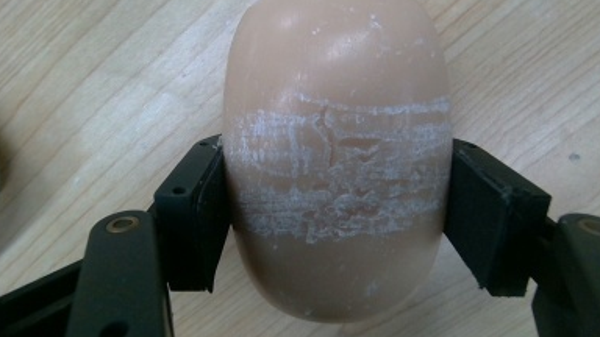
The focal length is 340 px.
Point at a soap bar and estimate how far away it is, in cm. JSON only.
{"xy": [338, 130], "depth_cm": 6.5}
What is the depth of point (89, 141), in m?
0.107
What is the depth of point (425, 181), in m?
0.071
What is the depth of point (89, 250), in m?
0.060
